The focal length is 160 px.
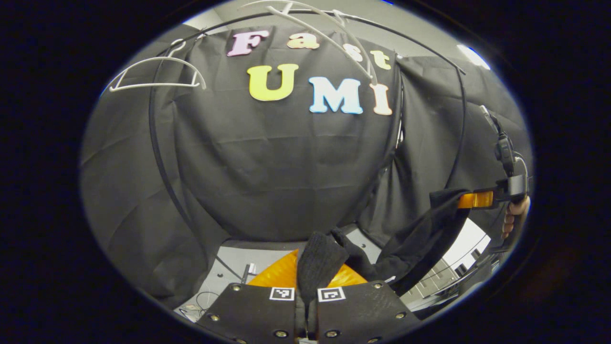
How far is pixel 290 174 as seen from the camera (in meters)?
0.845

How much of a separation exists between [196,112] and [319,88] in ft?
2.527

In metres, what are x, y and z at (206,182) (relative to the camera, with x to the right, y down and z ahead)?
(-0.620, 0.061, 0.818)

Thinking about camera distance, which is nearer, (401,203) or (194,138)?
(194,138)

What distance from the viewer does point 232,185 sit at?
840 millimetres

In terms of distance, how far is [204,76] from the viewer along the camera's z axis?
2.127ft

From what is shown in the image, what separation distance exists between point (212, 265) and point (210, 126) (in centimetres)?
111.2

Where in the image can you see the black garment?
[410,239]

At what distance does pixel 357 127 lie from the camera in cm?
80.9

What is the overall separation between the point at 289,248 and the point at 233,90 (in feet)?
4.220

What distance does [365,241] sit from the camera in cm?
104.5

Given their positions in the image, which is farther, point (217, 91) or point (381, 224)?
point (381, 224)

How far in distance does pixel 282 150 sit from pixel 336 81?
559 millimetres

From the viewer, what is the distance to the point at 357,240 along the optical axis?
1.056 metres

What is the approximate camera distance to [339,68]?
2.255 ft

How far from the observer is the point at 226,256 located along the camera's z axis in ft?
2.964

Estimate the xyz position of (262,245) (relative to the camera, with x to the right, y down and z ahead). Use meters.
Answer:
(-0.331, 0.639, 1.036)
